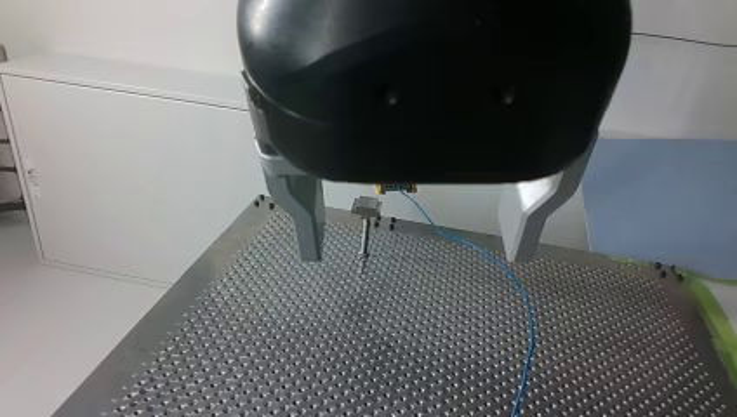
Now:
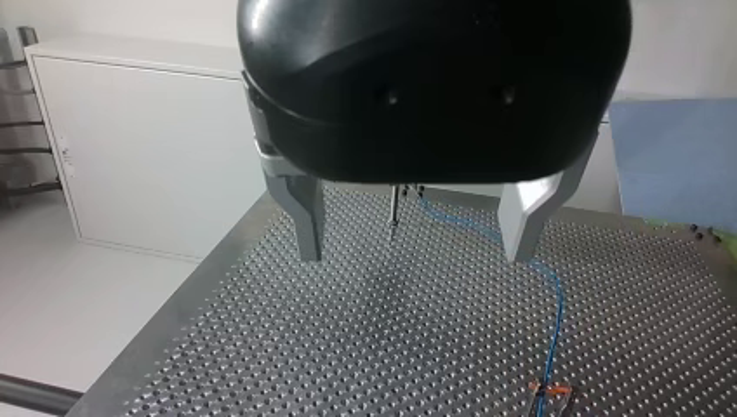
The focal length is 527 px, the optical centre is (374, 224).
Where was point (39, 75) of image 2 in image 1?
[6, 93]
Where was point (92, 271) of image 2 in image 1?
[54, 296]
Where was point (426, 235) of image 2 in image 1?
[397, 268]
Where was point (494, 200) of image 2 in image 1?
[465, 234]
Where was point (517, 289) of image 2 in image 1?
[485, 325]
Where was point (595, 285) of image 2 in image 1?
[562, 322]
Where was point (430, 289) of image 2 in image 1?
[398, 324]
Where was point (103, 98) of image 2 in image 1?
[73, 119]
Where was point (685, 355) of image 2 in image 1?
[649, 395]
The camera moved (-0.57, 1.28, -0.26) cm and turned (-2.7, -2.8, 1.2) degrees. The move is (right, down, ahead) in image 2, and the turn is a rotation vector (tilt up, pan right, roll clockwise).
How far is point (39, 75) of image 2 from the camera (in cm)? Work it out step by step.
In image 1: (6, 93)
Lens distortion: small
With the camera's turn undone = (6, 93) rotated by (2.7, 2.8, -1.2) degrees = (36, 78)
Parallax in x = 36 - 39 = -3 px, too small to triangulate
Depth by eye: about 165.3 cm
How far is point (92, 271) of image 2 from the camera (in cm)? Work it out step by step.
In image 1: (54, 296)
Lens distortion: small
With the camera's turn undone = (54, 296) rotated by (2.7, 2.8, -1.2) degrees = (91, 275)
Parallax in y = 275 - 271 = 4 px, too small to triangulate
Depth by eye: about 182.7 cm
